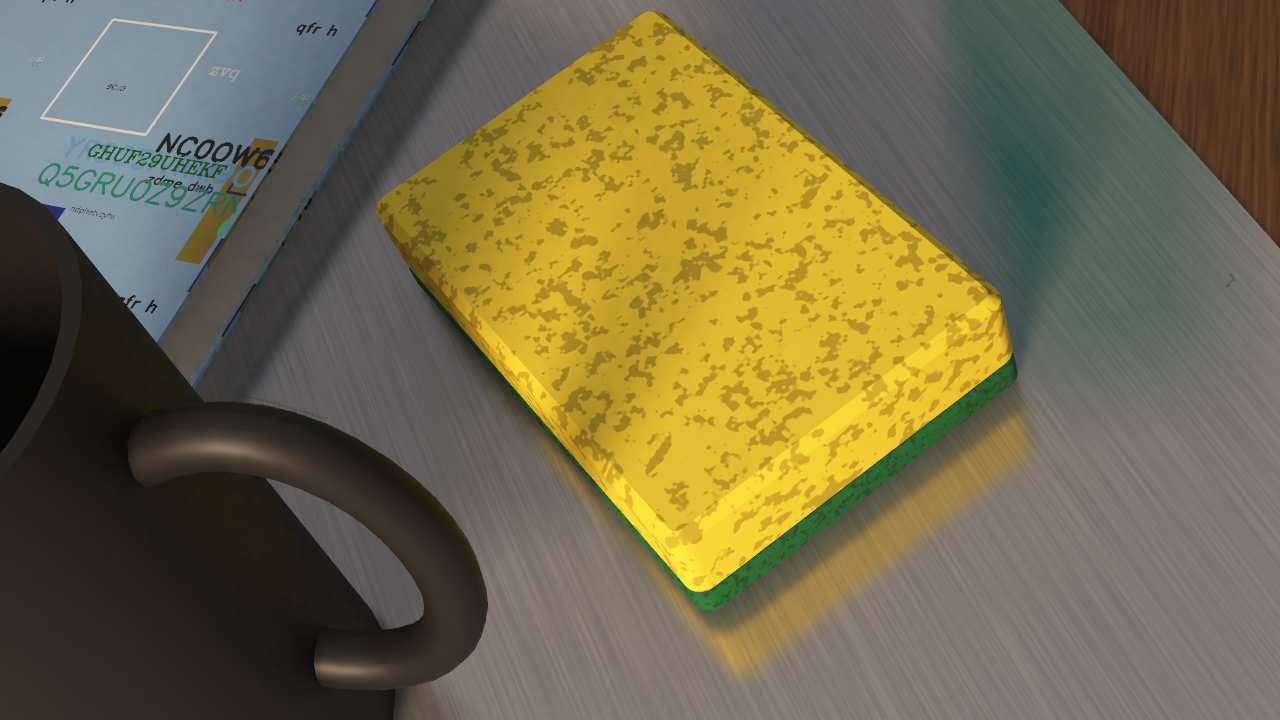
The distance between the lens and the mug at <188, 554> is 11.1 inches.
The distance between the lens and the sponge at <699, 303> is 13.7 inches.
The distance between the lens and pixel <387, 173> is 16.8 inches.
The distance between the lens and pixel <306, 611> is 12.4 inches.
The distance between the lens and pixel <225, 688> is 11.6 inches.
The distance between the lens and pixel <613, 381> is 13.5 inches.
